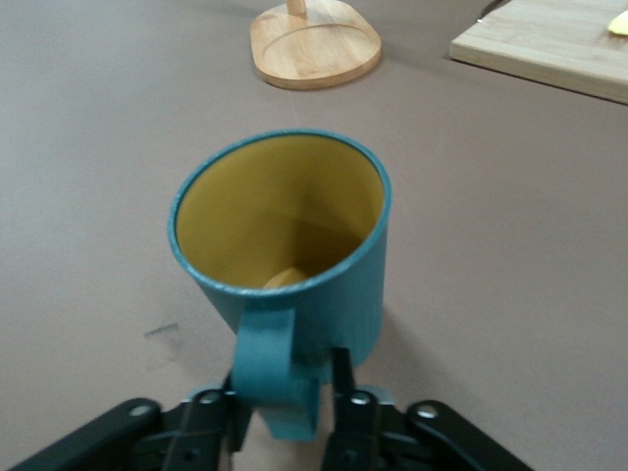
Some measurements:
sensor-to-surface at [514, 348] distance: 18.9 cm
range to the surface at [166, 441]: 10.5 cm
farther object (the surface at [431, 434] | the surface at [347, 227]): the surface at [347, 227]
